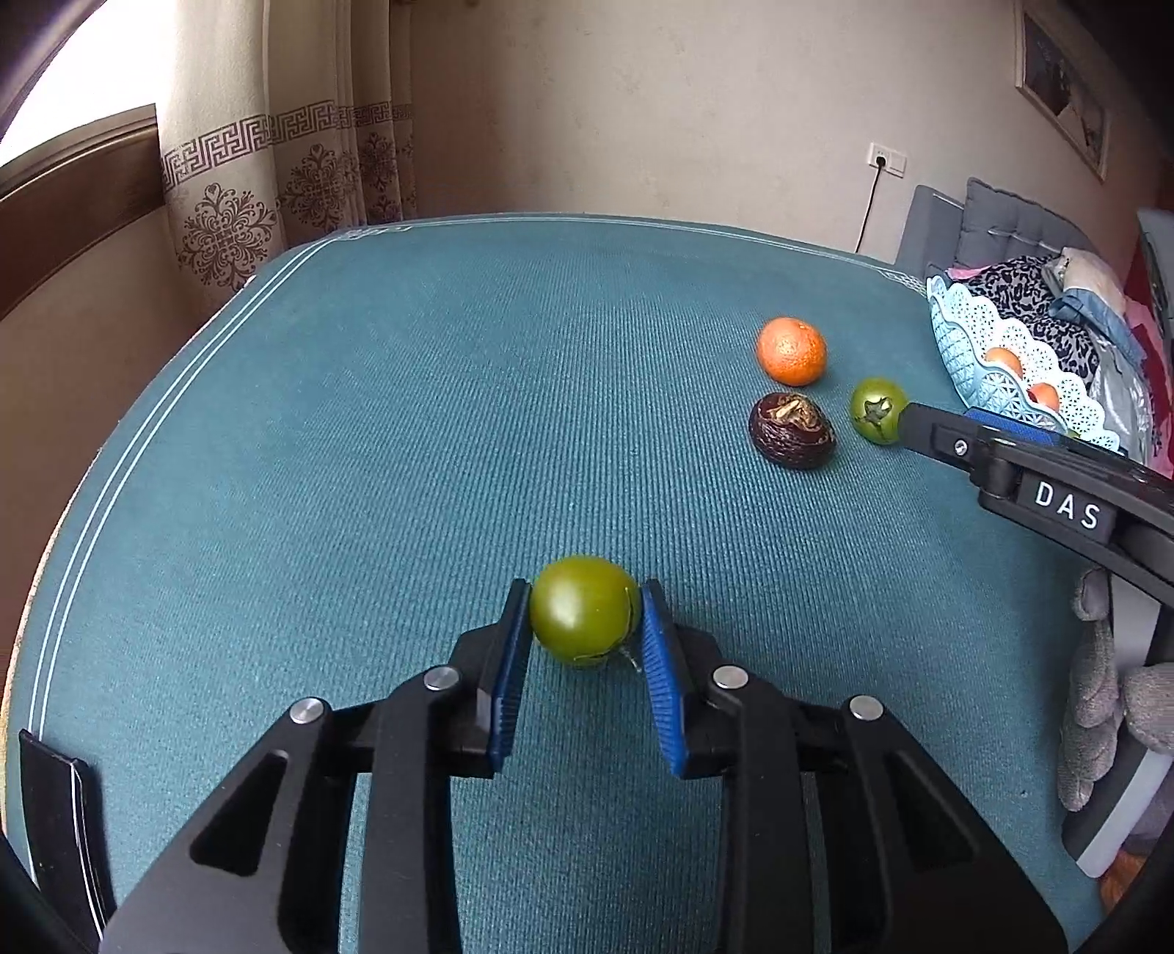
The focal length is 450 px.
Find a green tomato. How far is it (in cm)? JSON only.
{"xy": [585, 604], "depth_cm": 10.5}
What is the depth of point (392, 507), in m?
0.16
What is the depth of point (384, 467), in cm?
17.3
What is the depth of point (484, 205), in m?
1.17
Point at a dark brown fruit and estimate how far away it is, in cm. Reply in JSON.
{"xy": [792, 432], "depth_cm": 17.5}
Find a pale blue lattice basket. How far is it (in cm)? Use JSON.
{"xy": [960, 349], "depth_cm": 20.6}
